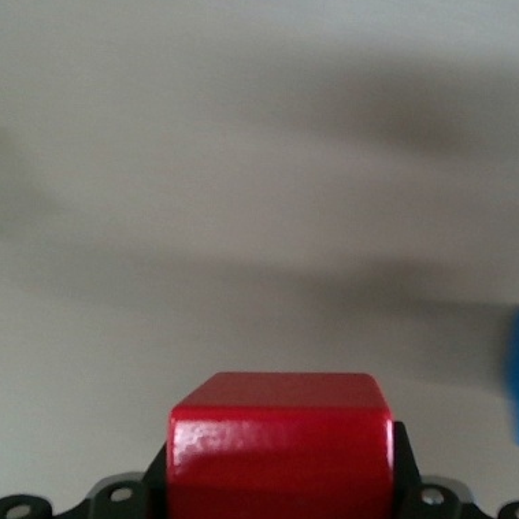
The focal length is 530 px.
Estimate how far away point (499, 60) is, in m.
0.224
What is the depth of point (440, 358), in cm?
28.4
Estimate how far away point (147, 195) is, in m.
0.274
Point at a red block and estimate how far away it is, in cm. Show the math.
Location: (281, 458)
Opposite edges: (167, 477), (392, 477)
Apparent span = 392 - 167 = 225 px
Physical span ≈ 5.0 cm
Depth = focal length * physical span / apparent span = 530 * 5.0 / 225 = 11.8 cm
